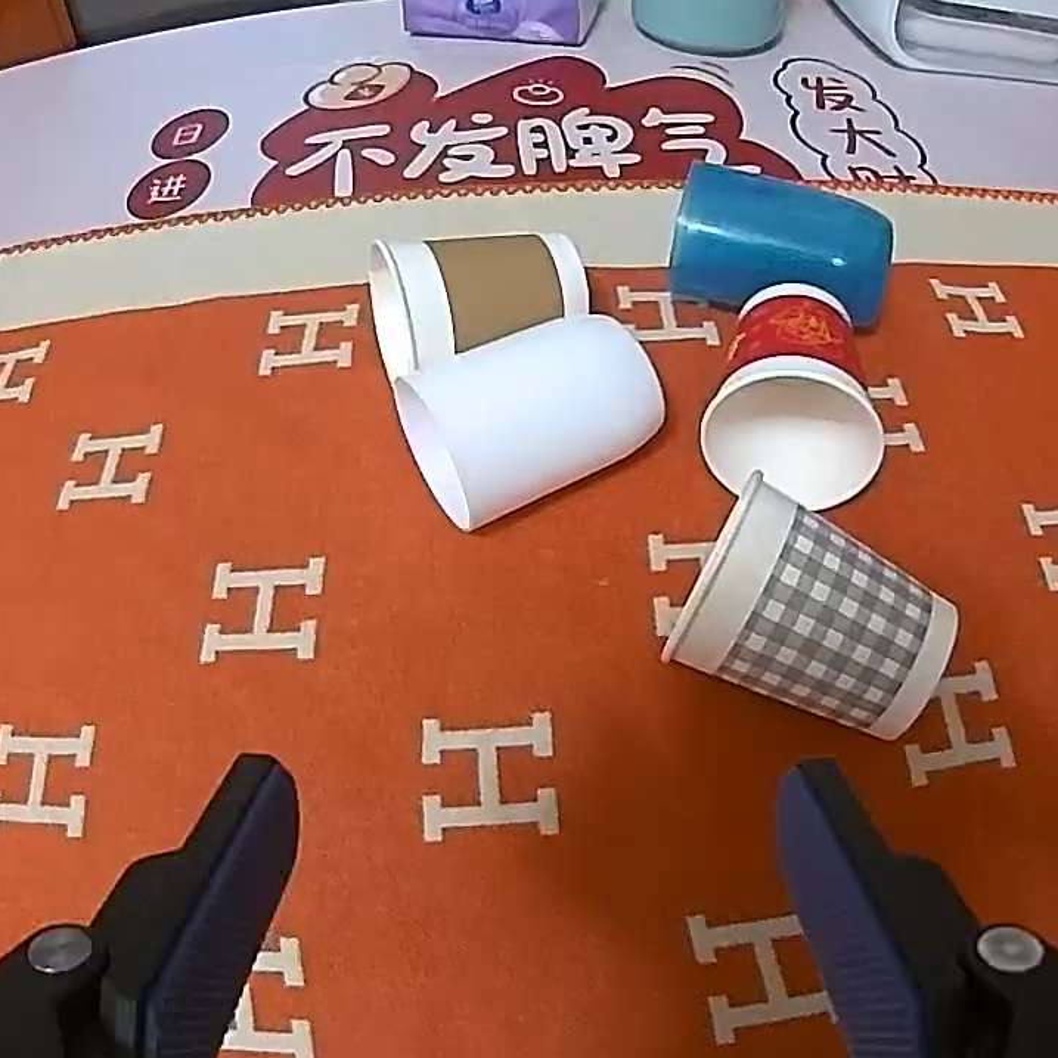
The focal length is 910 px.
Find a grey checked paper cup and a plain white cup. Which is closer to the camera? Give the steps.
Grey checked paper cup: pixel (797, 611), depth ~ 27.9 cm
Plain white cup: pixel (502, 424), depth ~ 33.5 cm
Compare the depths: 27.9 < 33.5
Answer: grey checked paper cup
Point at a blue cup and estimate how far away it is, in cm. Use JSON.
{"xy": [748, 232], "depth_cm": 39.6}
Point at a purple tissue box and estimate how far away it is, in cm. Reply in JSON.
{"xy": [534, 5], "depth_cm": 58.4}
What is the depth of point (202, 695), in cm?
32.6
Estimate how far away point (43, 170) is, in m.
0.540
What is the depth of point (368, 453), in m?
0.390
